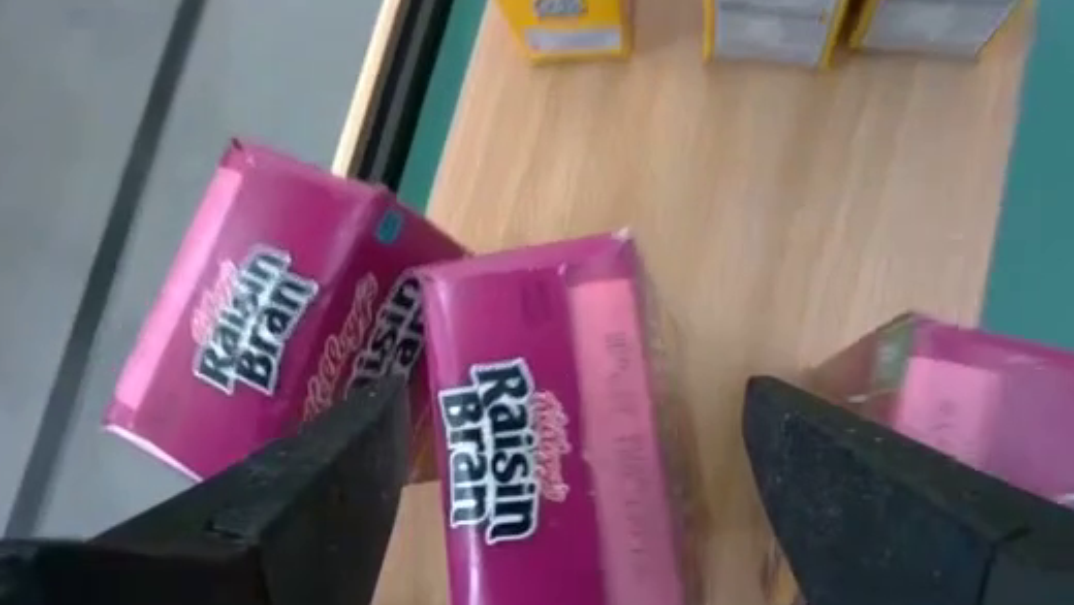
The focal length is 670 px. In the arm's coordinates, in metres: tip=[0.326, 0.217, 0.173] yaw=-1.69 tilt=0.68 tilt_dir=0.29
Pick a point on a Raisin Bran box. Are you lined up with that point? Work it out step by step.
Raisin Bran box: pixel (560, 519)
Where the gripper would land, going straight down: (584, 405)
Gap right in the image ~ -0.005 m
Gap up in the image ~ -0.019 m
Image right, in the arm's axes = (cos(yaw), sin(yaw)) = (cos(-1.69), sin(-1.69)) = (-0.119, -0.993)
Image up, in the arm's axes = (-sin(yaw), cos(yaw)) = (0.993, -0.119)
Move = gap right * image right + gap up * image up = -0.005 * (-0.119, -0.993) + (-0.019) * (0.993, -0.119) = (-0.018, 0.007) m
Goal = tip + move = (0.326, 0.217) + (-0.018, 0.007) = (0.308, 0.224) m
Distance to move = sqrt((-0.018)**2 + 0.007**2) = 0.019 m
Lined up (within 0.02 m)? 0.019 < 0.02, so yes
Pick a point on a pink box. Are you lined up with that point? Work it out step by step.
Pink box: pixel (1046, 416)
Where the gripper would land, going straight down: (584, 405)
Gap right in the image ~ 0.066 m
Gap up in the image ~ -0.004 m
Image right, in the arm's axes = (cos(yaw), sin(yaw)) = (cos(-1.69), sin(-1.69)) = (-0.119, -0.993)
Image up, in the arm's axes = (-sin(yaw), cos(yaw)) = (0.993, -0.119)
Move = gap right * image right + gap up * image up = 0.066 * (-0.119, -0.993) + (-0.004) * (0.993, -0.119) = (-0.012, -0.065) m
Goal = tip + move = (0.326, 0.217) + (-0.012, -0.065) = (0.314, 0.152) m
Distance to move = sqrt((-0.012)**2 + (-0.065)**2) = 0.066 m
Lined up (within 0.02 m)? 0.066 >= 0.02, so no
